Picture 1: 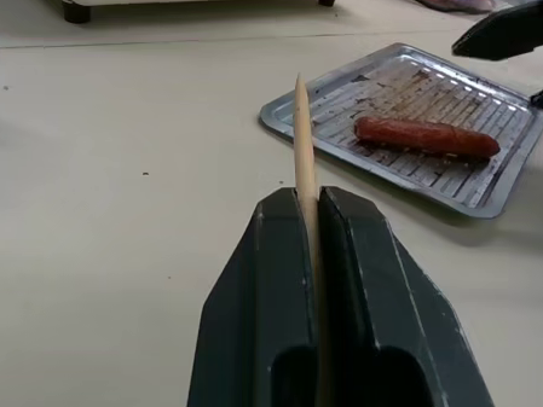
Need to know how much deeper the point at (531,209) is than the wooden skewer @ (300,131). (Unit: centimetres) It's 14.1 cm farther away.
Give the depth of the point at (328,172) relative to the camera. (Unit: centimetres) The point at (328,172) sits about 24.8 cm away.
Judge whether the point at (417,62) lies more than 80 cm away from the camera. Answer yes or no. no
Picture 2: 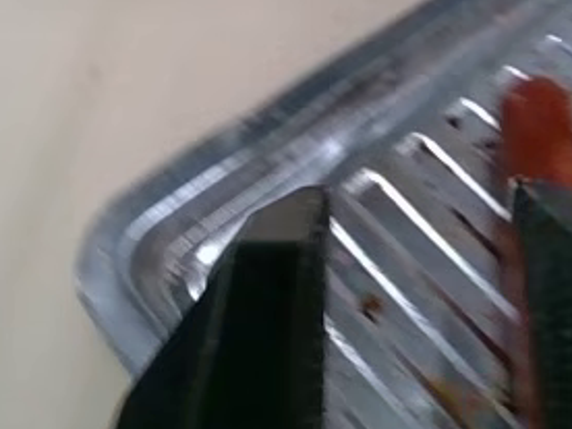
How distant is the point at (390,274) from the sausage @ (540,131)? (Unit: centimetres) approx 4.1 cm
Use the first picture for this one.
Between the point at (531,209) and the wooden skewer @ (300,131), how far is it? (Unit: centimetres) It's about 19.9 cm.
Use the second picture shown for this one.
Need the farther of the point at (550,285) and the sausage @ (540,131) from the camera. The sausage @ (540,131), I'd say.
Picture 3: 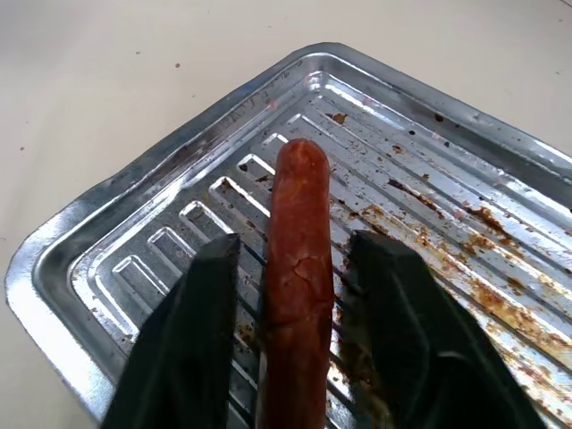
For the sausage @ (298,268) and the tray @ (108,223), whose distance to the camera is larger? The tray, it's more distant.
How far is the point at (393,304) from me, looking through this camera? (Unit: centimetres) Roughly 7.1 cm from the viewpoint.
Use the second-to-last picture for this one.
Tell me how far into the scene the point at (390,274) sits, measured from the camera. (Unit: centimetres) It's 14.7 cm away.
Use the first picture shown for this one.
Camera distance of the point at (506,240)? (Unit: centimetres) Somewhere near 23.7 cm.
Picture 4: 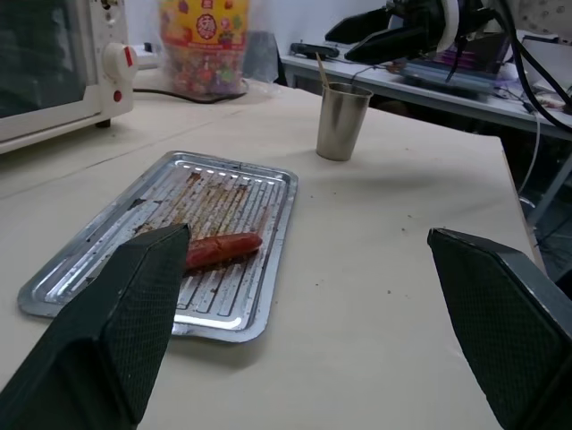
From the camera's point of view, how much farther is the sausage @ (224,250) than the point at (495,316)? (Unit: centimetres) Around 16.8 cm, I think.
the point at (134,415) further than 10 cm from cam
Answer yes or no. no
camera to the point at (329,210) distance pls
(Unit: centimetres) Depth: 34.1 cm.
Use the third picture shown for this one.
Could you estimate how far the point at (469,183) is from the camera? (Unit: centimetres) Roughly 11.9 cm from the viewpoint.
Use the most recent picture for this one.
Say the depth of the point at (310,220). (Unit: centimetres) 31.8 cm from the camera.
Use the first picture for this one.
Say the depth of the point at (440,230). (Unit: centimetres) 23.1 cm, roughly.
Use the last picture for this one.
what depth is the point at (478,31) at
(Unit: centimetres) Roughly 34.7 cm.
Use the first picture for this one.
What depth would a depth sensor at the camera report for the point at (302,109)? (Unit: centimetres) I'd estimate 14.3 cm.
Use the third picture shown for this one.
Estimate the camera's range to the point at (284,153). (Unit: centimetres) The camera is 11.4 cm from the point at (284,153).
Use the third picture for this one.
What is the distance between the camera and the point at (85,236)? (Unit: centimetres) Roughly 10.6 cm from the viewpoint.
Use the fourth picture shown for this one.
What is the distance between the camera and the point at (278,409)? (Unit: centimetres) About 16.7 cm from the camera.
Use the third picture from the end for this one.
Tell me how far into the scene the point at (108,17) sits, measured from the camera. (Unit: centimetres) About 20.6 cm.
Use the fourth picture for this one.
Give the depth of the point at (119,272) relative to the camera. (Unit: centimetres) That's 6.8 cm.
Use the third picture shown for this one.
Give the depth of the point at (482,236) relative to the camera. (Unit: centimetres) Around 10.9 cm.
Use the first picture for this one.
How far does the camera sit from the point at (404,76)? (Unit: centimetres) Depth: 38.3 cm.
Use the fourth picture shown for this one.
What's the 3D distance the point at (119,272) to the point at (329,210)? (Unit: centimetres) roughly 28.3 cm
